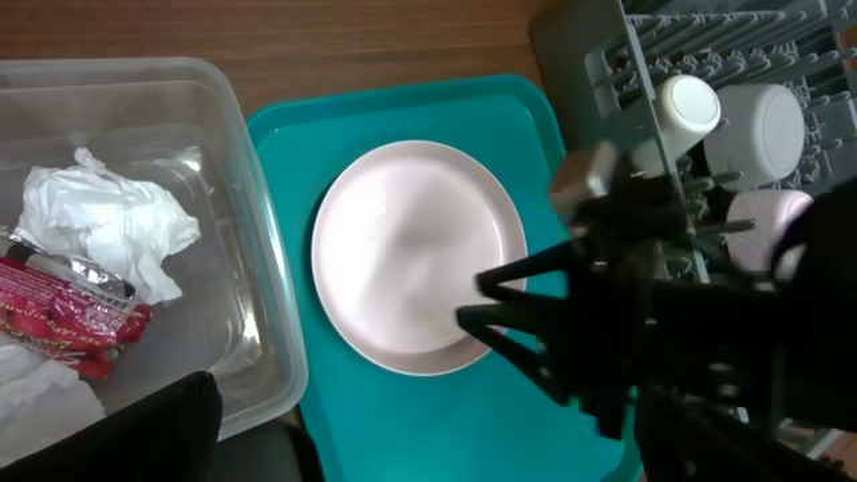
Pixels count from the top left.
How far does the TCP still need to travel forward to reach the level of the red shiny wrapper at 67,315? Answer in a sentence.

The axial distance from the jaws to the red shiny wrapper at 67,315 is 11.7 centimeters.

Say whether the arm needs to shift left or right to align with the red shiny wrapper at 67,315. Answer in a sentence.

To center on the red shiny wrapper at 67,315, the arm must translate left.

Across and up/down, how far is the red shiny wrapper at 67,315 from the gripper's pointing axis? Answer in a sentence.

Aligning the claw with the red shiny wrapper at 67,315 in the gripper's own frame takes 19.2 centimeters to the left and 6.3 centimeters down.

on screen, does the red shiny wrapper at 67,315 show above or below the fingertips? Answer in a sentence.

In the image, the red shiny wrapper at 67,315 is above the fingertips.

